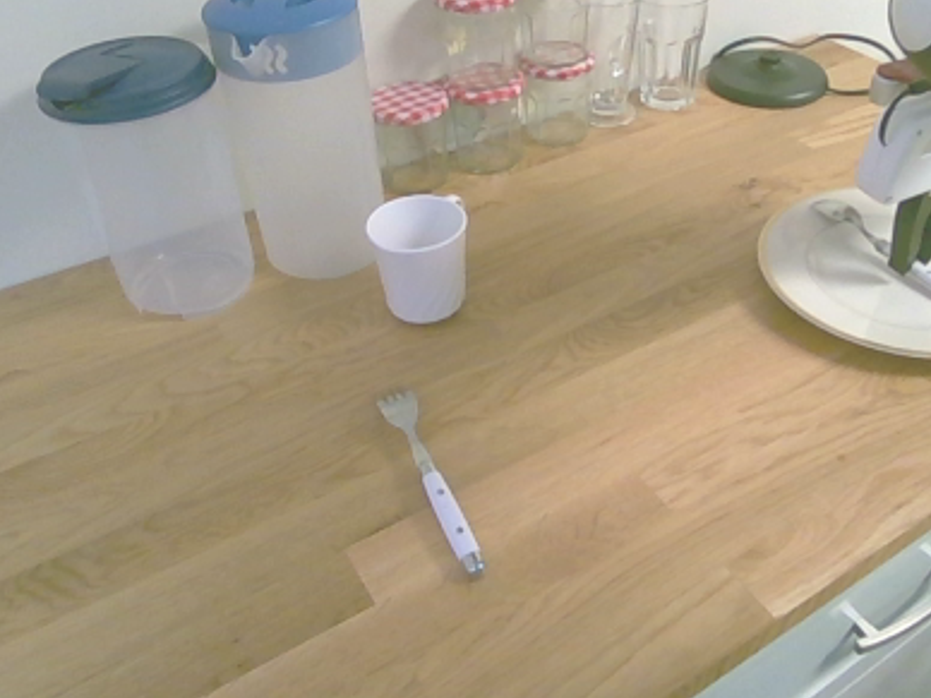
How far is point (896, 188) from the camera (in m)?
0.718
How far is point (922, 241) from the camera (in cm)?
80.1
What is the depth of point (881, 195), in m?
0.716
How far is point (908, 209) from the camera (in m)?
0.792
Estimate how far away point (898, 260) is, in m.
0.828
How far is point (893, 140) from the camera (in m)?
0.695
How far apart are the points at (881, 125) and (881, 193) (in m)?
0.053
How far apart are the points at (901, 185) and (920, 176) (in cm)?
2.1
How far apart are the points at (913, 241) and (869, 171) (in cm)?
11.8
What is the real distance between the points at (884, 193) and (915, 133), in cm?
5.0
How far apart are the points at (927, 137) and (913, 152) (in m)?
0.018
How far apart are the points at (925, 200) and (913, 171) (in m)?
0.061
